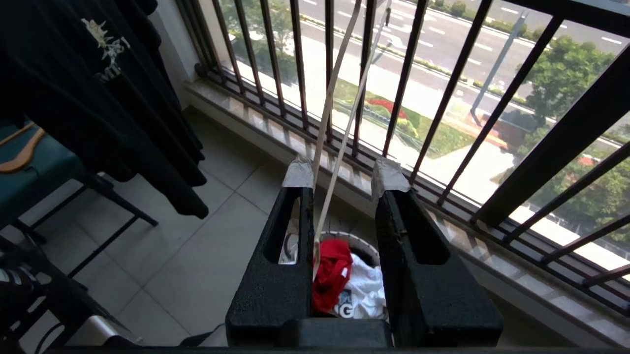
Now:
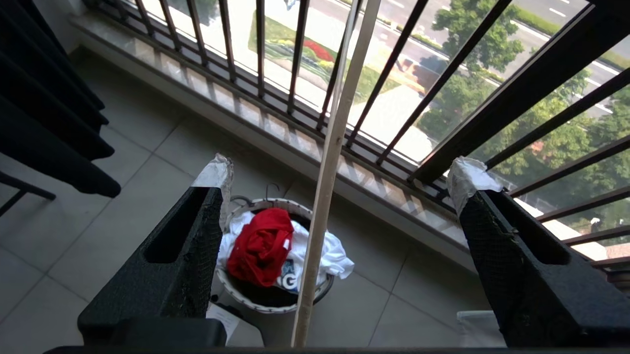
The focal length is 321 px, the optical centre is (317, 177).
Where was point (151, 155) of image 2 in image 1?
[234, 193]
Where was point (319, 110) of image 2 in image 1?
[380, 153]
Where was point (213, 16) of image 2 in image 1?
[292, 76]
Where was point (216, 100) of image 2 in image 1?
[290, 145]
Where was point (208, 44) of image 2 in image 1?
[287, 99]
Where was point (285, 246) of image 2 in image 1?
[343, 274]
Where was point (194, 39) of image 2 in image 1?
[275, 96]
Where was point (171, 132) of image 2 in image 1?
[251, 174]
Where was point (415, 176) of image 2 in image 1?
[478, 217]
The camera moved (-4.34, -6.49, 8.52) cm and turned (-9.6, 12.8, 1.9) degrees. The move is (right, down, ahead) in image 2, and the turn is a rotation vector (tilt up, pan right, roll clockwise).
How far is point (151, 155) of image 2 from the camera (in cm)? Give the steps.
Match in image 1: (234, 193)
Lens distortion: small
Corrected for the turn = (234, 193) rotated by (9.6, -12.8, -1.9) degrees = (150, 142)
Disparity in y = 142 - 155 = -13 px
Pixels from centre = 142 - 177 = -35 px
Depth = (focal length * move down - pixels from centre * move ahead) / disparity = (321 * (-6.49) - (-35) * 8.52) / (-13) = (-2083.29 - (-298.2)) / (-13) = -1785.09 / (-13) = 137.3 cm
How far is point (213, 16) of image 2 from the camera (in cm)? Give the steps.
Match in image 1: (292, 76)
Lens distortion: small
Corrected for the turn = (292, 76) rotated by (9.6, -12.8, -1.9) degrees = (208, 9)
Disparity in y = 9 - 16 = -7 px, too small to triangulate
Depth by eye ~ 102.5 cm
